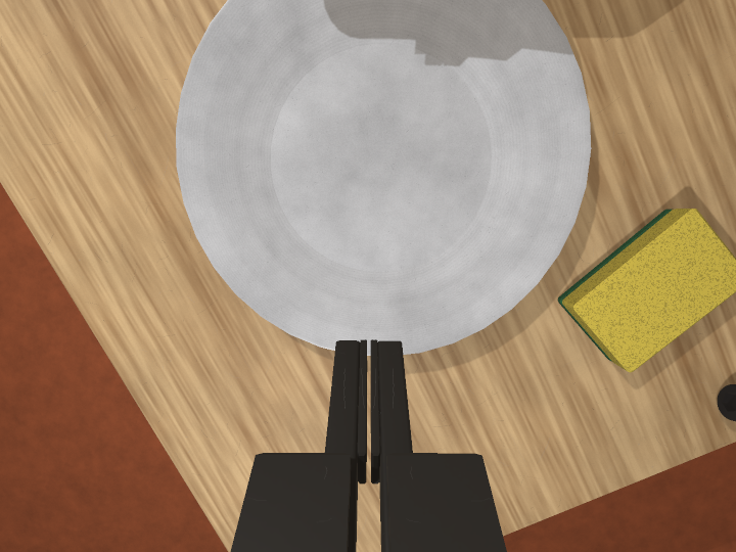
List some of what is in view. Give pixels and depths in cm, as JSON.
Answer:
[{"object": "sponge", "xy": [652, 287], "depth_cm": 24.4}, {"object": "plate", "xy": [382, 162], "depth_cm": 25.7}]

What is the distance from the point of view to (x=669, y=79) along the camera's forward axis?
9.77 inches

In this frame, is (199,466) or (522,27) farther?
(199,466)

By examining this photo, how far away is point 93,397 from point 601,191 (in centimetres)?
153.8

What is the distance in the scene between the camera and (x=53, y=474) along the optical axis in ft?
4.354

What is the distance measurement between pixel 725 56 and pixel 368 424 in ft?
1.111

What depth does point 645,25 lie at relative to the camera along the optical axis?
0.244m

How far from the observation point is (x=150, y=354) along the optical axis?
0.286 metres

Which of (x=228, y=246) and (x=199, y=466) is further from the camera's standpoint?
(x=199, y=466)

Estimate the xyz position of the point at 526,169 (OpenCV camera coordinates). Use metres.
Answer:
(0.101, -0.068, 0.248)

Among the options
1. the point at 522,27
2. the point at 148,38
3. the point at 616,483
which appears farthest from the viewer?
the point at 616,483

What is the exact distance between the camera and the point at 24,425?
51.26 inches

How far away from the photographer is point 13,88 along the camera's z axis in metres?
0.260

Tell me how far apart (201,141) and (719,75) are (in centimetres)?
33.0

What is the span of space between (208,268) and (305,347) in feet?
0.291

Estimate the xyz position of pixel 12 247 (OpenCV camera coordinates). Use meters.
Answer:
(-1.104, -0.087, 1.209)

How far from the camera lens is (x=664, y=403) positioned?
0.923 ft

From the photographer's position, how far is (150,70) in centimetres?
25.6
